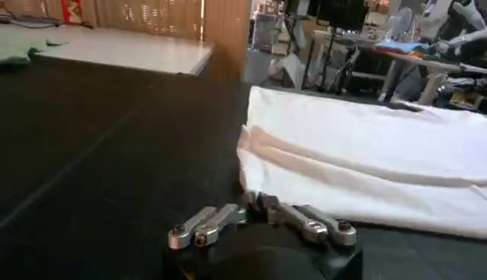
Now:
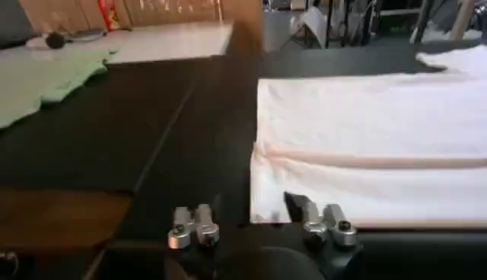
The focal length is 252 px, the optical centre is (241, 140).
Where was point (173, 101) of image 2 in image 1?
[100, 122]
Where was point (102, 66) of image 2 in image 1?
[24, 55]
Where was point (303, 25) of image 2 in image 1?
[282, 69]
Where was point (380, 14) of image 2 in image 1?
[351, 73]
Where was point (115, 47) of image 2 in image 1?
[58, 40]
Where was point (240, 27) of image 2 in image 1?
[220, 52]
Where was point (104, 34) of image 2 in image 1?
[56, 25]
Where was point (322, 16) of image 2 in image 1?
[300, 64]
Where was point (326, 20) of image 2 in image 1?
[304, 69]
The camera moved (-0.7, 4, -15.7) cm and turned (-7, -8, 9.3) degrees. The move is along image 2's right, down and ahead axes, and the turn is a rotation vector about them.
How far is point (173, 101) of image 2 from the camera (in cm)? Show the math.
In image 1: (100, 122)
Lens distortion: small
Corrected for the turn = (100, 122) rotated by (7, 8, -9.3) degrees = (138, 112)
Disparity in x = 138 - 173 = -35 px
Pixels from centre = 138 - 241 = -103 px
Depth = (focal length * move right - pixels from centre * move ahead) / disparity = (252 * (-0.7) - (-103) * (-15.7)) / (-35) = (-176.4 - 1617.1) / (-35) = -1793.5 / (-35) = 51.2 cm
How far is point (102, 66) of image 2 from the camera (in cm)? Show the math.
In image 1: (24, 55)
Lens distortion: small
Corrected for the turn = (24, 55) rotated by (7, 8, -9.3) degrees = (60, 62)
Disparity in x = 60 - 102 = -42 px
Pixels from centre = 60 - 241 = -181 px
Depth = (focal length * move right - pixels from centre * move ahead) / disparity = (252 * (-0.7) - (-181) * (-15.7)) / (-42) = (-176.4 - 2841.7) / (-42) = -3018.1 / (-42) = 71.9 cm
